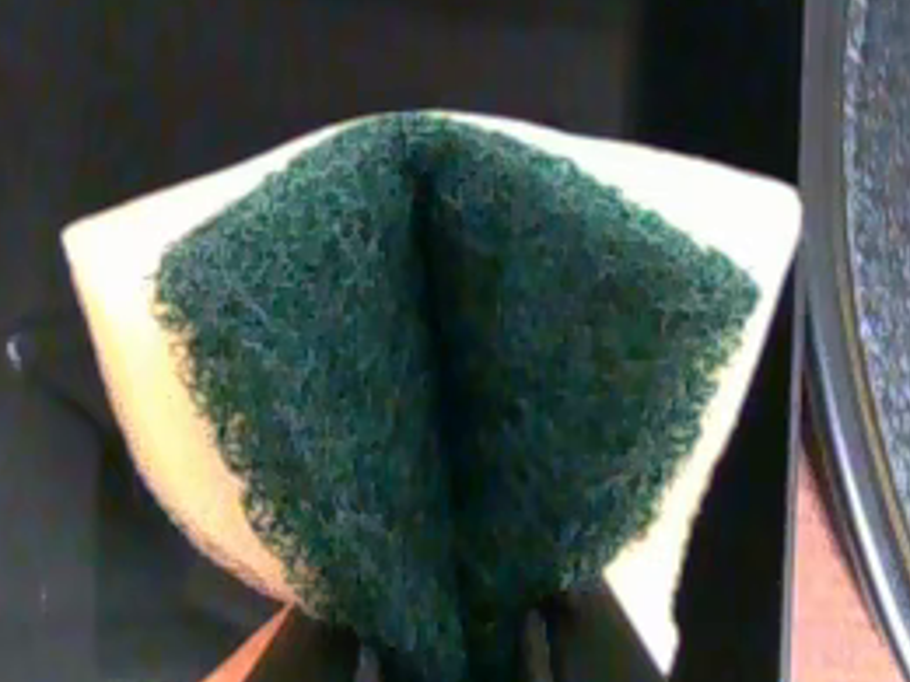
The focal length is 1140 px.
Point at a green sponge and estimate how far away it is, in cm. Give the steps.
Position in the image: (460, 330)
Endpoints: (182, 346), (615, 552)
Span in pixels = sqrt((615 - 182)**2 + (552 - 346)**2) = 480 px
Actual span ~ 3.3 cm
Depth = focal length * actual span / span in pixels = 1140 * 3.3 / 480 = 7.8 cm
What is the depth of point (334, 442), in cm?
7.7
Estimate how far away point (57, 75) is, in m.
0.170
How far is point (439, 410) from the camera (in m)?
0.084
